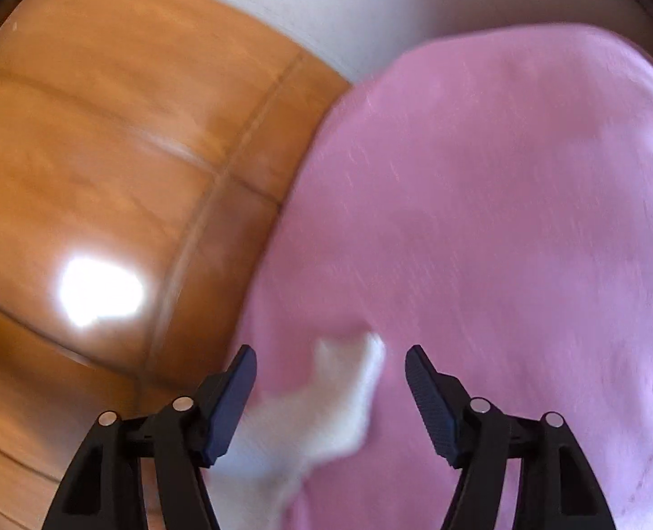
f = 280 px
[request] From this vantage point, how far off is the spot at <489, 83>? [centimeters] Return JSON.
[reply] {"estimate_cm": 19.5}
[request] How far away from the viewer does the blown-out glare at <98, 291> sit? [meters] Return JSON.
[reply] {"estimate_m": 0.337}
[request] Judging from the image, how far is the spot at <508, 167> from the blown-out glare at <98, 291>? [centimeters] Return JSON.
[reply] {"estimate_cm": 53.6}
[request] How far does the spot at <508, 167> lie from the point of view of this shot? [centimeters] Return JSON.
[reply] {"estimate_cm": 15.8}
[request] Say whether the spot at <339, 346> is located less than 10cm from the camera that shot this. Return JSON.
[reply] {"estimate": false}
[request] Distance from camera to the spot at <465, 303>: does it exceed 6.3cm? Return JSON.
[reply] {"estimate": true}
